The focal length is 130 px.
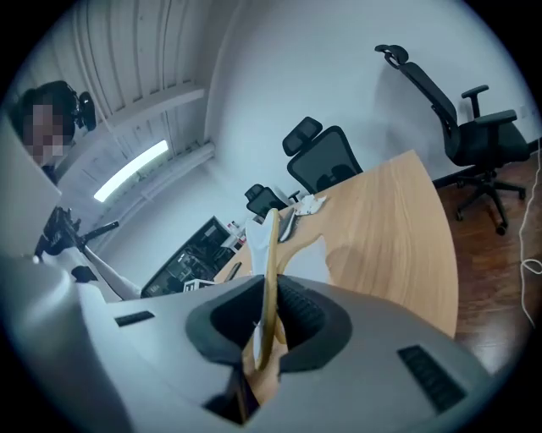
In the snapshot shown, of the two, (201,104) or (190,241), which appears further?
(190,241)

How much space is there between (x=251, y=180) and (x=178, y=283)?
282.9 centimetres

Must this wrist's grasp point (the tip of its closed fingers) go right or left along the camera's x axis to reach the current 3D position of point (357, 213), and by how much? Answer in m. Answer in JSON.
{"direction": "right", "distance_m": 0.273}

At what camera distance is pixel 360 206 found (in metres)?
0.359

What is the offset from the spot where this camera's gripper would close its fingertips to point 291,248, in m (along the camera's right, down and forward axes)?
(0.092, 0.081, 0.387)

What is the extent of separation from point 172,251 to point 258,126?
2.937 meters

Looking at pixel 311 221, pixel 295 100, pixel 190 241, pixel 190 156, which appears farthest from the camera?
pixel 190 241

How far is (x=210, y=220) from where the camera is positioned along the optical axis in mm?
2891

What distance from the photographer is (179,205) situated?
2559mm

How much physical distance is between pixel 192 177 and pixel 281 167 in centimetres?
225.7

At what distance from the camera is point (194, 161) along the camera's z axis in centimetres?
232.1

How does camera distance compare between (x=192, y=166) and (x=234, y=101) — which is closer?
(x=234, y=101)

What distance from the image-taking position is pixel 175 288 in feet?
7.448

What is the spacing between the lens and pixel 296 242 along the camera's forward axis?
50.1cm

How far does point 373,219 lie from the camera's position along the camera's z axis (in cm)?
27.8

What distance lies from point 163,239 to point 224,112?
277.1cm

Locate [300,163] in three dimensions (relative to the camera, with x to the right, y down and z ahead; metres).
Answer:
(0.251, -0.428, 1.019)

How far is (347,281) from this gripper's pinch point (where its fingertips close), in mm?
212

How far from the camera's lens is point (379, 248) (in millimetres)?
211

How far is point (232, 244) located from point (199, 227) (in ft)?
3.930

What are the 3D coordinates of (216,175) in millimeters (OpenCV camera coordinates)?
(-1281, -929, 2846)

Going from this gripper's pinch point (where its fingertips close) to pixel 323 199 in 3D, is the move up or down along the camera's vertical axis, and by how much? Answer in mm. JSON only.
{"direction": "up", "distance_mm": 126}

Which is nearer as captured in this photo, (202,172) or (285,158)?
(285,158)

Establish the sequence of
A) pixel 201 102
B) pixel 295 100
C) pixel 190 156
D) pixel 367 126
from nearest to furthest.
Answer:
pixel 367 126
pixel 295 100
pixel 201 102
pixel 190 156

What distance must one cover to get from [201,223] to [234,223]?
754mm

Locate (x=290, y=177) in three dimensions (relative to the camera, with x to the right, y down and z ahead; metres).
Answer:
(0.294, -0.557, 1.854)

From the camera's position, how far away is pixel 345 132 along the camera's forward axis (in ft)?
3.301
